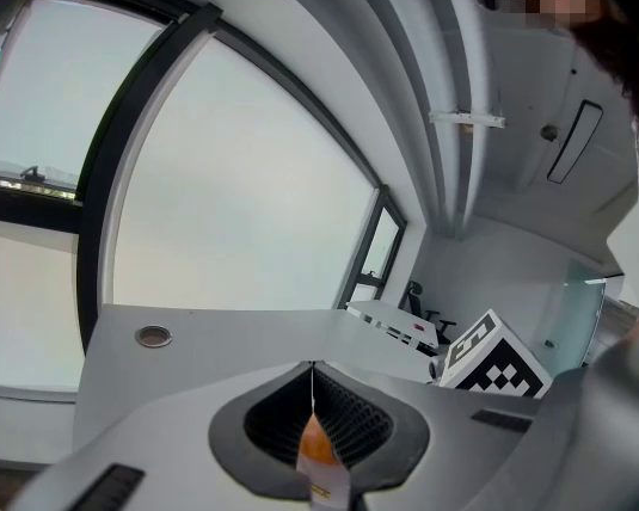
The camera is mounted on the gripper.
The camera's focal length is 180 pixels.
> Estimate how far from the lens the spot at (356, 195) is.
The depth is 136.6 cm.
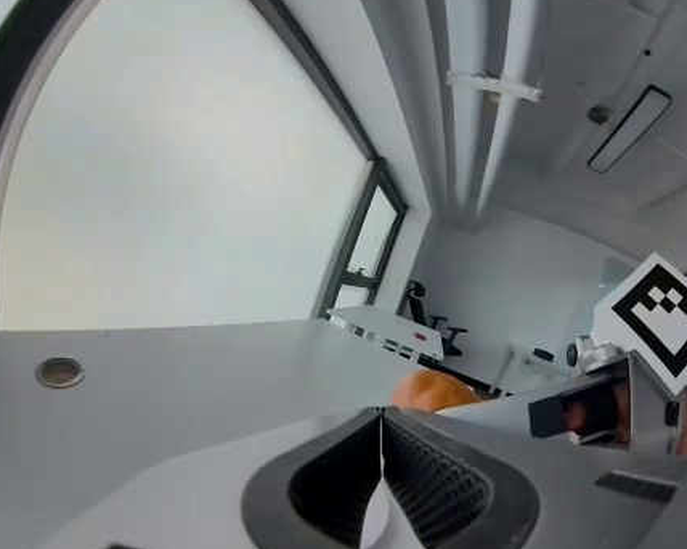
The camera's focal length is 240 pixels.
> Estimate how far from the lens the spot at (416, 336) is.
The depth is 121.5 cm.
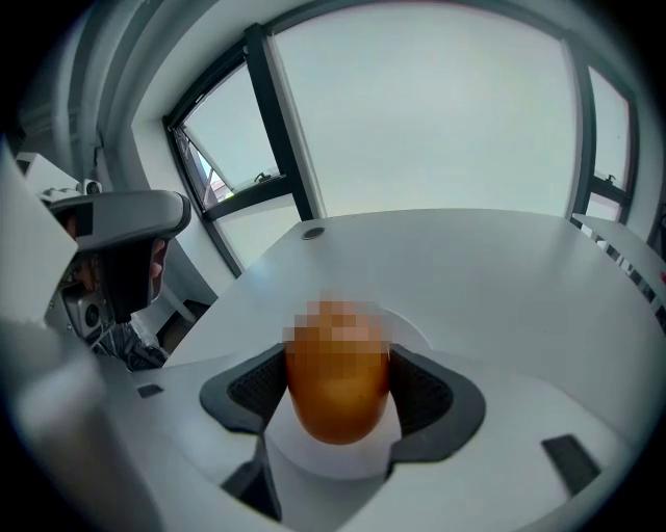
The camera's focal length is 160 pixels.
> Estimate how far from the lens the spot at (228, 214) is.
The depth is 96.6 cm.
